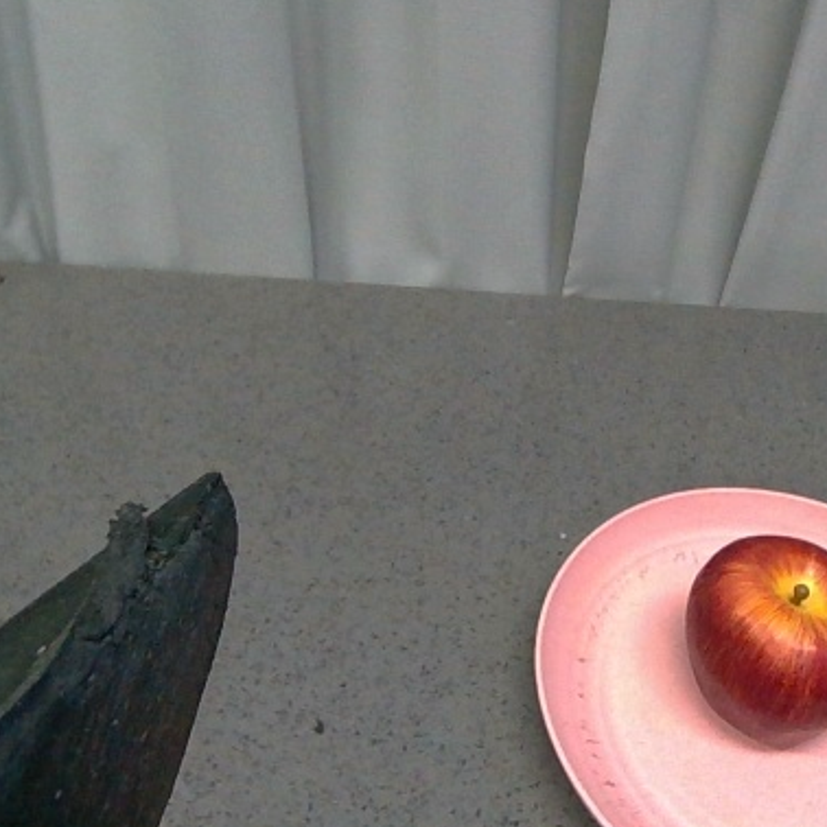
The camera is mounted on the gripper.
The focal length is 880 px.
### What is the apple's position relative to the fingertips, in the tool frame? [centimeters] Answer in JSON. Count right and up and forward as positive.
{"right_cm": 9.7, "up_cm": -20.2, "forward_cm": 16.1}

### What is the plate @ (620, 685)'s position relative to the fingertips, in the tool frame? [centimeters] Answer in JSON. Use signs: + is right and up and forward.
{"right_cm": 4.0, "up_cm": -26.1, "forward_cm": 18.5}

